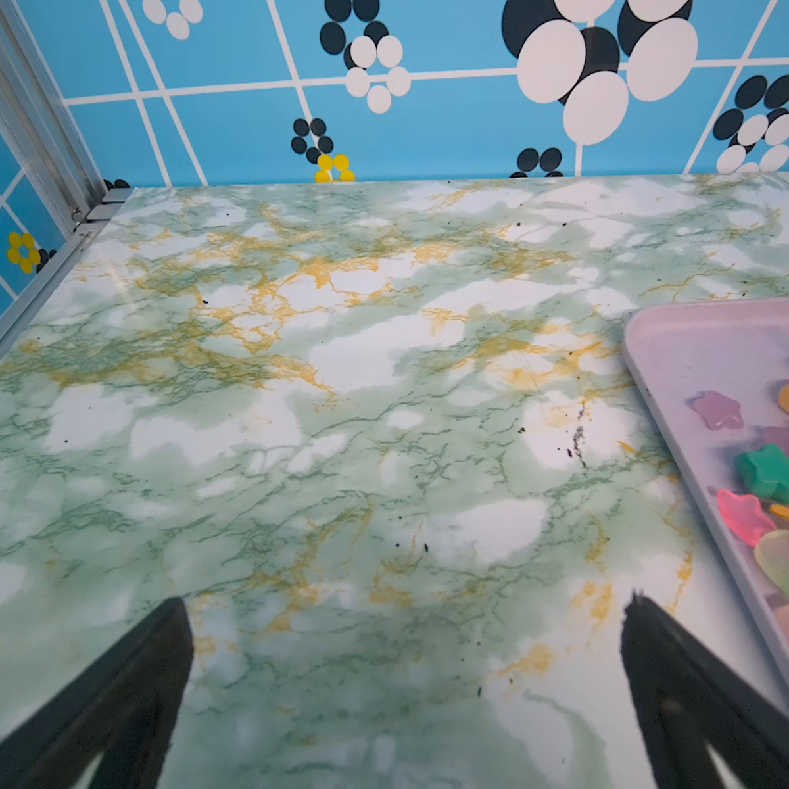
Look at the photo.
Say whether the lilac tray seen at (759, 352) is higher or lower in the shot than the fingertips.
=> higher
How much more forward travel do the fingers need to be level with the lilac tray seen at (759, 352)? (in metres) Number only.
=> 0.162
